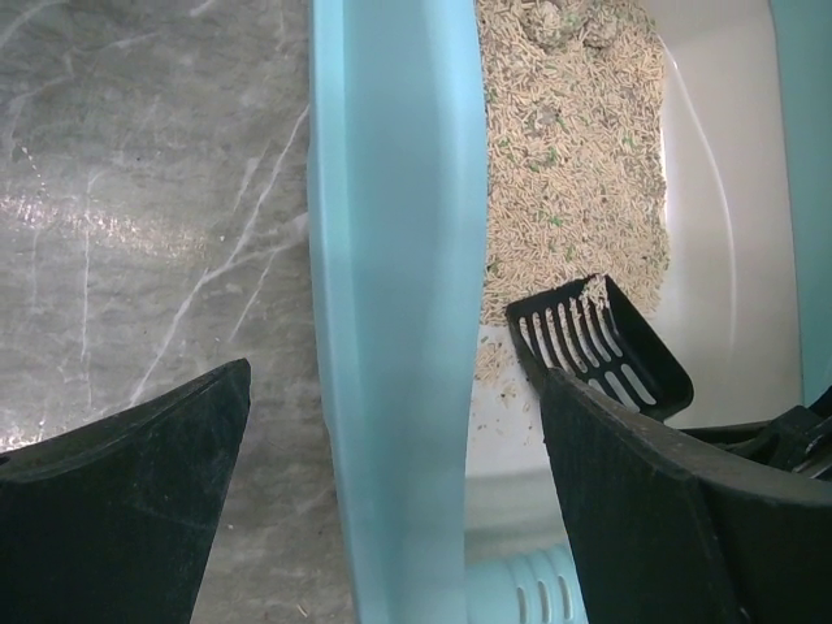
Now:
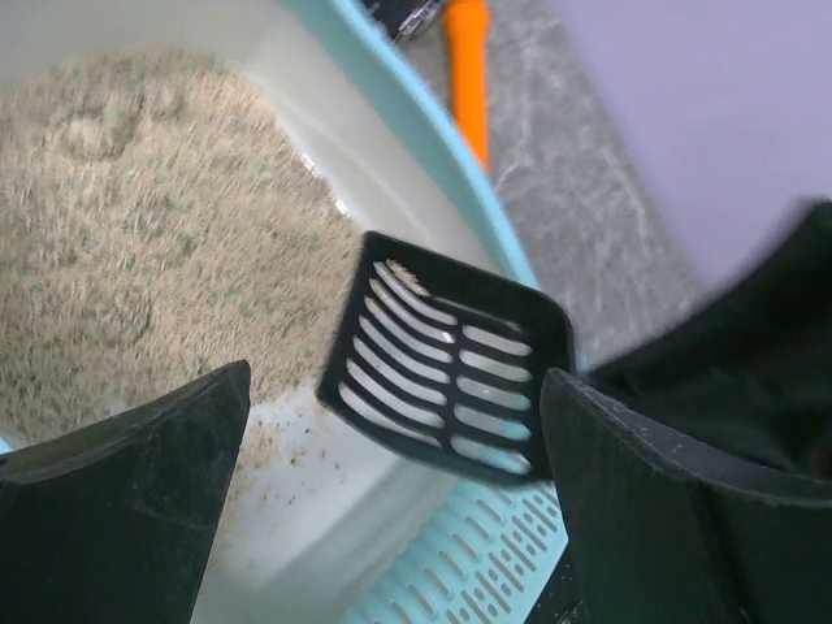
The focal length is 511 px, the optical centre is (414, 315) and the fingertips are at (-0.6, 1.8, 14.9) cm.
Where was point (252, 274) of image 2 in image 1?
[576, 219]
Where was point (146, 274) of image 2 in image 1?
[508, 159]
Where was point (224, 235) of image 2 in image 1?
[575, 172]
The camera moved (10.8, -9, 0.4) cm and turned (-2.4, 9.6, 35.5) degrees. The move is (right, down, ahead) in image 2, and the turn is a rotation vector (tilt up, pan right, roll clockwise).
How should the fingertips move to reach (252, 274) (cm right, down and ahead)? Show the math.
Match in image 1: (576, 219)
Lens distortion: small
Corrected for the turn = (576, 219) rotated by (2.4, -9.6, -35.5) degrees = (403, 151)
Shift in x = 403 - 252 = 151 px
Pixels from centre = 403 - 414 = -11 px
Depth = (focal length · move right - pixels from centre · move ahead) / shift = (511 · 10.8 - (-11) · 0.4) / 151 = (5518.8 - (-4.4)) / 151 = 5523.2 / 151 = 36.6 cm
Right of the camera = (x - centre x) · depth / focal length = (252 - 414) · 36.6 / 511 = -11.6 cm
Down from the camera = (y - centre y) · depth / focal length = (274 - 315) · 36.6 / 511 = -2.9 cm
From the fingertips = (right, down, depth) - fingertips = (-11.6, -2.9, 36.6) - (-0.6, 1.8, 14.9) = (-11.0, -4.7, 21.7) cm
Between the fingers? no
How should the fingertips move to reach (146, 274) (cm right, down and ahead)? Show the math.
Match in image 1: (508, 159)
Lens distortion: small
Corrected for the turn = (508, 159) rotated by (2.4, -9.6, -35.5) degrees = (312, 136)
Shift in x = 312 - 146 = 166 px
Pixels from centre = 312 - 414 = -102 px
Depth = (focal length · move right - pixels from centre · move ahead) / shift = (511 · 10.8 - (-102) · 0.4) / 166 = (5518.8 - (-40.8)) / 166 = 5559.6 / 166 = 33.5 cm
Right of the camera ≈ -17.8 cm
Down from the camera ≈ -2.7 cm
From the fingertips = (right, down, depth) - fingertips = (-17.8, -2.7, 33.5) - (-0.6, 1.8, 14.9) = (-17.2, -4.5, 18.6) cm
Between the fingers? no
